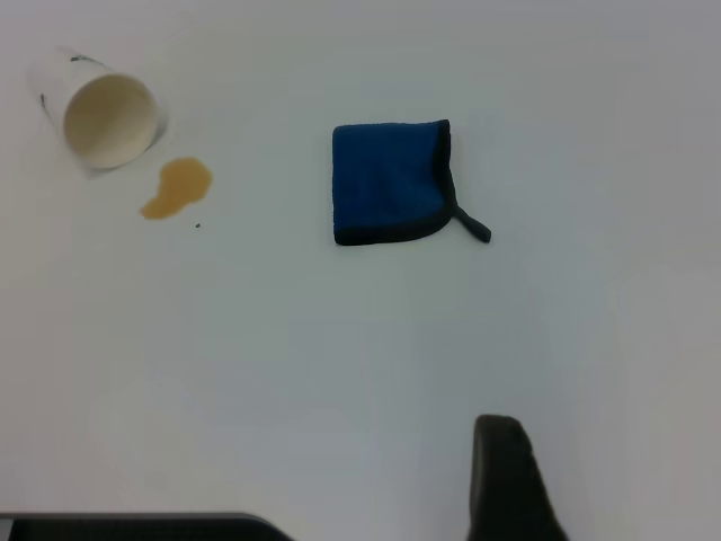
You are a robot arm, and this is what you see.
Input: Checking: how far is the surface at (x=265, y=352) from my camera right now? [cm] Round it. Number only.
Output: 53
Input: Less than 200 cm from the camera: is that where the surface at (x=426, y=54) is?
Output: yes
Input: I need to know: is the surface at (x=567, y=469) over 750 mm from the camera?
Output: no
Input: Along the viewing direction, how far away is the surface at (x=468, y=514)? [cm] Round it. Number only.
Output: 46
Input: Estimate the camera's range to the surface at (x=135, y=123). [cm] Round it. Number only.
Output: 64
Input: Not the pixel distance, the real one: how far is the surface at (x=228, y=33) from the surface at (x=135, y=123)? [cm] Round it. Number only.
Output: 16
